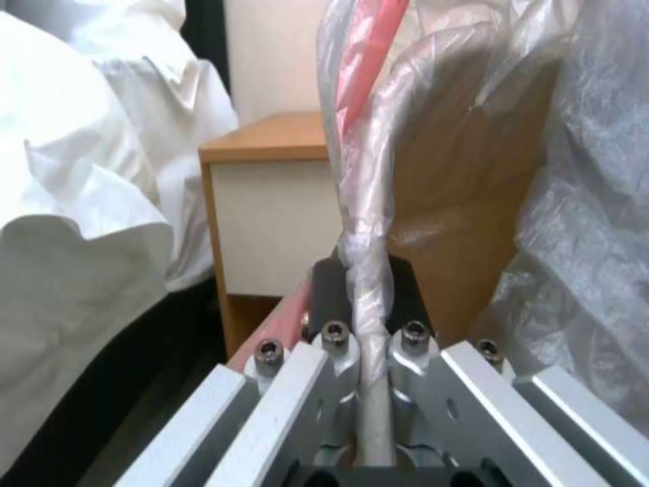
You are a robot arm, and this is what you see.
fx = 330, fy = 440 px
(1) Is pixel <17, 272> nearer to the point the photo was taken from than pixel <153, 333>? Reply YES or NO.
Solution: YES
(2) Is pixel <509, 435> nearer to the point the photo was taken from than the nightstand at <271, 203>? Reply YES or NO.
Solution: YES
(3) Is pixel <407, 340> nearer to the point the photo was taken from than pixel <174, 113>? Reply YES or NO.
Solution: YES
(4) how far away is the nightstand at <271, 203> from pixel <17, 272>
Measure in m. Number only.
Solution: 0.26
